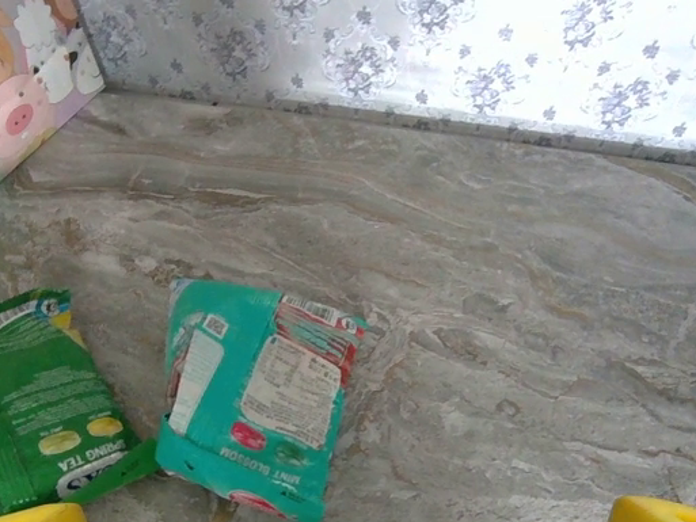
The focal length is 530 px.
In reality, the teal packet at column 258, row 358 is 97 millimeters wide.
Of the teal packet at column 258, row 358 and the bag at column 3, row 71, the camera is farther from the bag.
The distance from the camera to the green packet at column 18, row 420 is 264 millimeters.
